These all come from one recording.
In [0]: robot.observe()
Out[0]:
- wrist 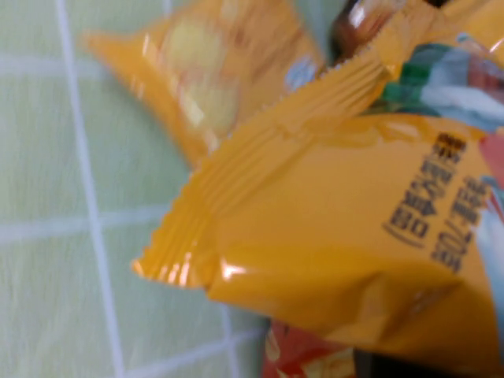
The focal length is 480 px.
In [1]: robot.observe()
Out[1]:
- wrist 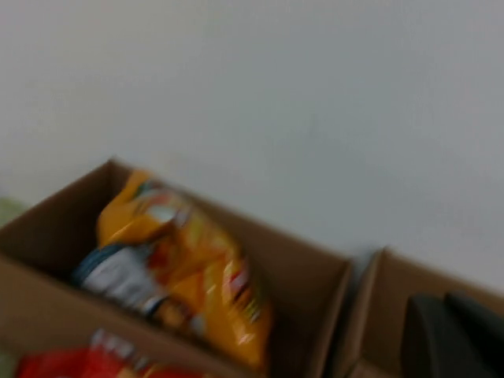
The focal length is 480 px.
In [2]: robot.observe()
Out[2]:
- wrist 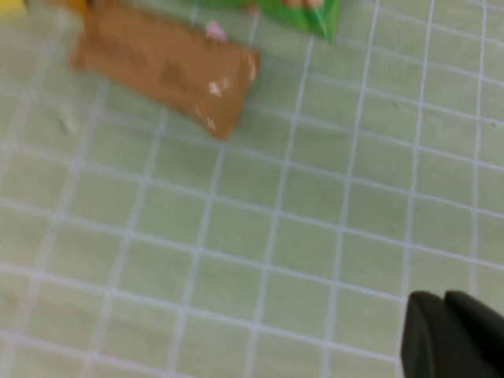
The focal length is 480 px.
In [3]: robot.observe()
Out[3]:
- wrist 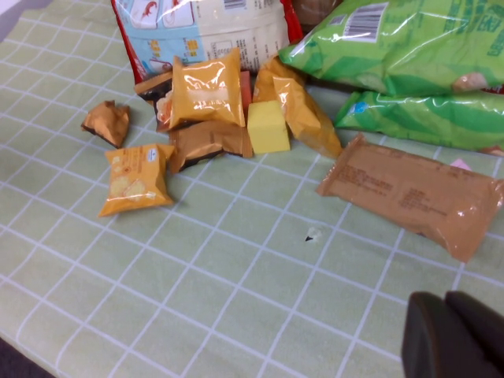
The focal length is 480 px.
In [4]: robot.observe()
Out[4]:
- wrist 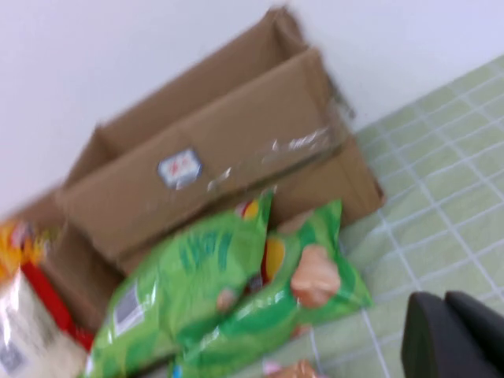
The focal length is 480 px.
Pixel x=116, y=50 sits 0.570 m from the camera.
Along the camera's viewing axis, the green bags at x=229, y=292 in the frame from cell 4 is 0.366 m out.
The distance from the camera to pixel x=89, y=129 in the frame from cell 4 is 0.620 m.
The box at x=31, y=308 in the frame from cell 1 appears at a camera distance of 0.407 m.
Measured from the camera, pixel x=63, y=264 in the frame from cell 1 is 0.524 m away.
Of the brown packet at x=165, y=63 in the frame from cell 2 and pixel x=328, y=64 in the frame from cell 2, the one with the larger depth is pixel x=328, y=64 in the frame from cell 2.
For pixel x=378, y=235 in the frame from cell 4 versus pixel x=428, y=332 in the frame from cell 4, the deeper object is pixel x=378, y=235 in the frame from cell 4.
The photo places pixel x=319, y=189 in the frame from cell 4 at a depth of 0.462 m.
